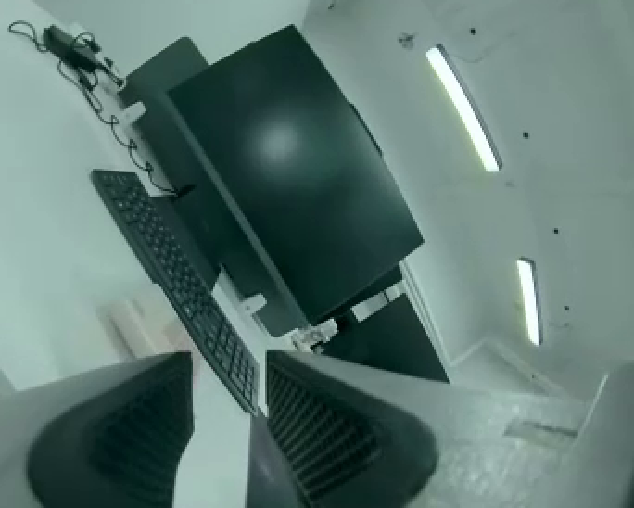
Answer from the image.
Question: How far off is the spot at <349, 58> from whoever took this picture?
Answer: 2826 mm

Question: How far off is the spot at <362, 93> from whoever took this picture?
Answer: 2902 mm

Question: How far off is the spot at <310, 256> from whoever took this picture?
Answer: 532 mm

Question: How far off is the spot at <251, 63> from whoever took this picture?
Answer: 441 mm

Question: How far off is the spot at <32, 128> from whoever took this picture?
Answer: 174 mm

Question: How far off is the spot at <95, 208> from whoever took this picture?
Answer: 248 mm

